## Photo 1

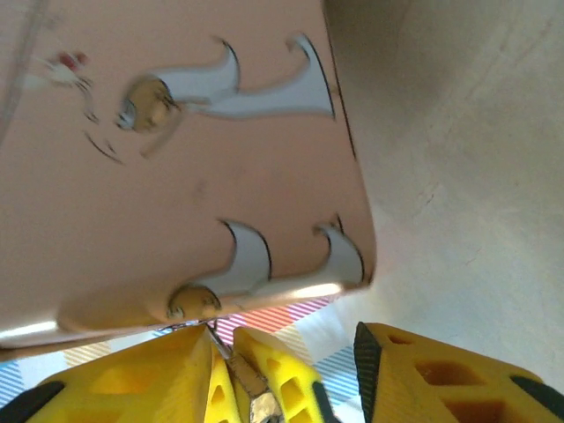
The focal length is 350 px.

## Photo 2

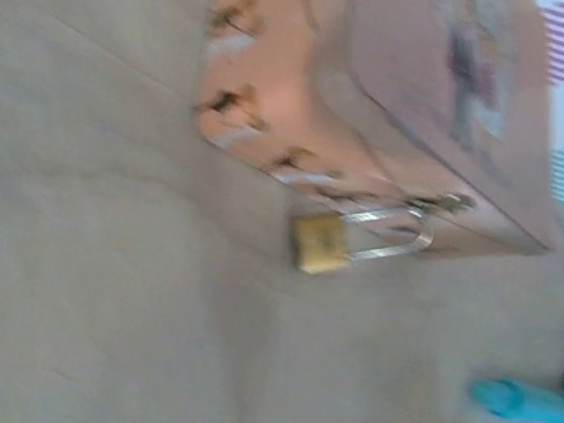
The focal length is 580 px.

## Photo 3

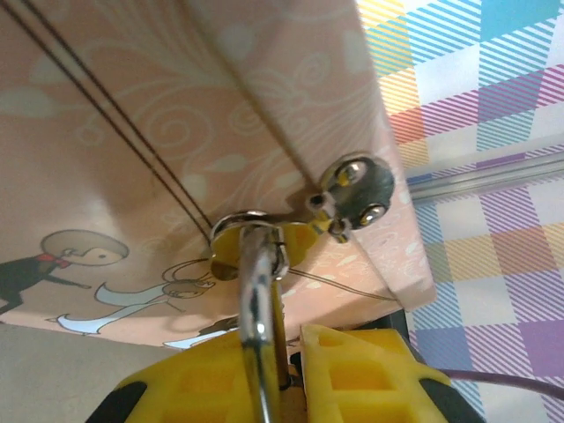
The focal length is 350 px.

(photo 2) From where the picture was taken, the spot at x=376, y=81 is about 23 cm away.
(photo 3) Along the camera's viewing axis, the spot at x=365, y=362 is 7 cm out.
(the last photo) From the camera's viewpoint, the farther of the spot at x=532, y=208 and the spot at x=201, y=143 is the spot at x=532, y=208.
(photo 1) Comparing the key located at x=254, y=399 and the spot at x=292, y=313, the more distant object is the spot at x=292, y=313.
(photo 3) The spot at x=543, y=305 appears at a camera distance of 61 cm.
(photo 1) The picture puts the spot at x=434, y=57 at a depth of 10 cm.
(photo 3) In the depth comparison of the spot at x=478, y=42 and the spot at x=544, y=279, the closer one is the spot at x=478, y=42.
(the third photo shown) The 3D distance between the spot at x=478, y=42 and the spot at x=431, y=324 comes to 50 cm.
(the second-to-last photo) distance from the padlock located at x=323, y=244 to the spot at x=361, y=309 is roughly 7 cm
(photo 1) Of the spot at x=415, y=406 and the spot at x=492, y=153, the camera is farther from the spot at x=492, y=153.
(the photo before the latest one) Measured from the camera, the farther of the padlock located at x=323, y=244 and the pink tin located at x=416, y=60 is the padlock.
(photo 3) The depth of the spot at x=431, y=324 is 67 cm.
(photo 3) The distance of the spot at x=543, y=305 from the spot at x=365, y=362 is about 72 cm.
